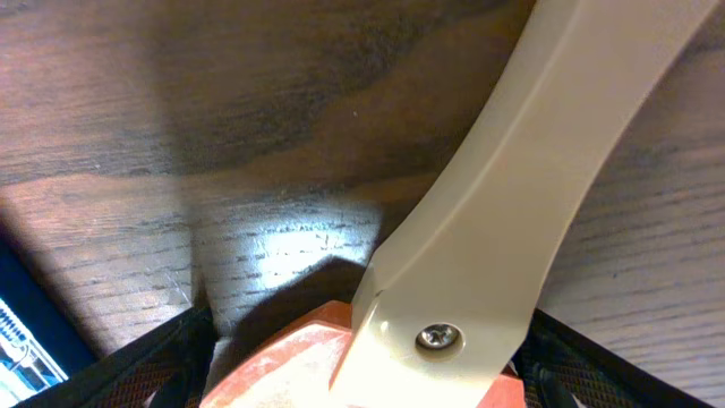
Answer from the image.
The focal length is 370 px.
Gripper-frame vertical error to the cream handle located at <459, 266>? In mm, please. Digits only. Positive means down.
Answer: -30
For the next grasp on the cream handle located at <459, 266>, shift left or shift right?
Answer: right
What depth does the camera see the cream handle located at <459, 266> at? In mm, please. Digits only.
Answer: 71
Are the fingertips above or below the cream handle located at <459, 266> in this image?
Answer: below
